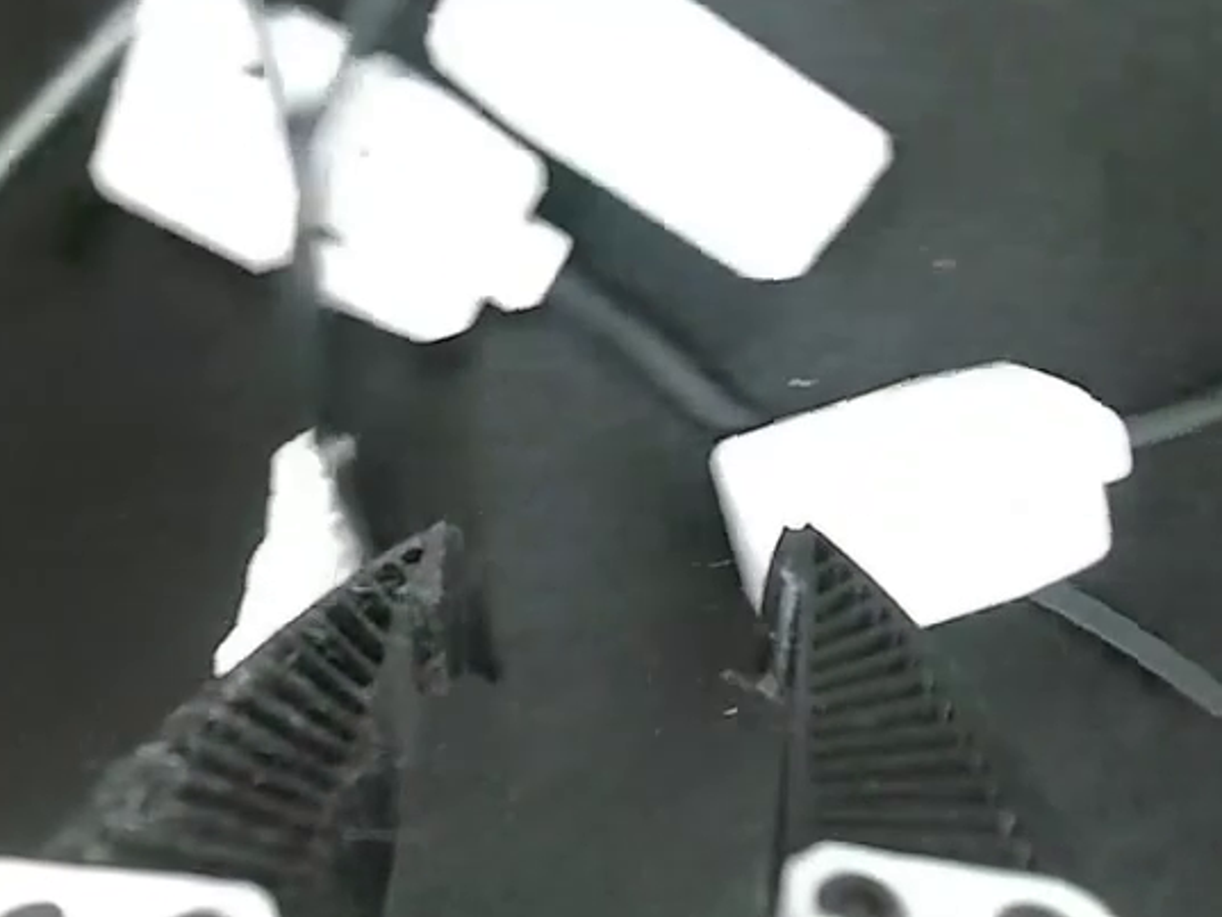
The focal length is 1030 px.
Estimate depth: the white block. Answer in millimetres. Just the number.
141
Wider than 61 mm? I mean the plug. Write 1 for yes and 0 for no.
0
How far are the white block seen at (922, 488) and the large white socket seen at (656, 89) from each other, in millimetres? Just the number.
64
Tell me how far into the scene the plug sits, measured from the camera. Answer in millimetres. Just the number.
133
